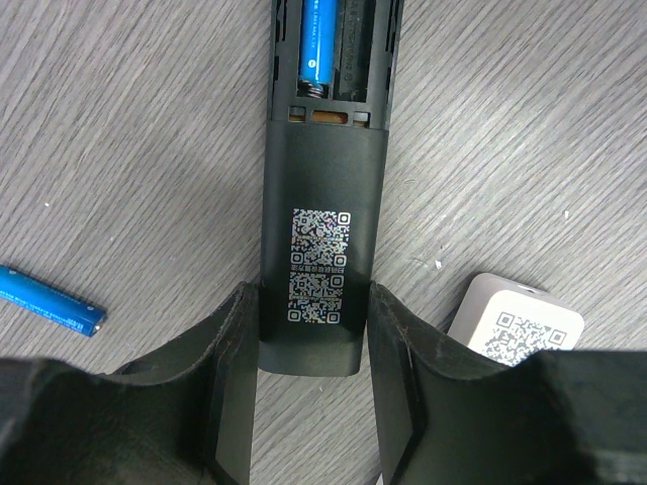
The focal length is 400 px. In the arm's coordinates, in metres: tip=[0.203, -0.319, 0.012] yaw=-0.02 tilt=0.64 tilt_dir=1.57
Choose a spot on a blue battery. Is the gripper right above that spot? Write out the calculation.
Blue battery: pixel (25, 292)
Going straight down, the gripper lands at: (315, 293)
Gap right in the image ≈ -0.105 m
Gap up in the image ≈ 0.002 m
Image right, in the arm's axes = (cos(yaw), sin(yaw)) = (cos(-0.02), sin(-0.02)) = (1.000, -0.020)
Image up, in the arm's axes = (-sin(yaw), cos(yaw)) = (0.020, 1.000)
Move = gap right · image right + gap up · image up = -0.105 · (1.000, -0.020) + 0.002 · (0.020, 1.000) = (-0.105, 0.004) m
Target = tip + move = (0.203, -0.319) + (-0.105, 0.004) = (0.098, -0.315) m
Length of the move = √((-0.105)² + 0.004²) = 0.105 m
Lined up (within 0.02 m)? 0.105 ≥ 0.02, so no
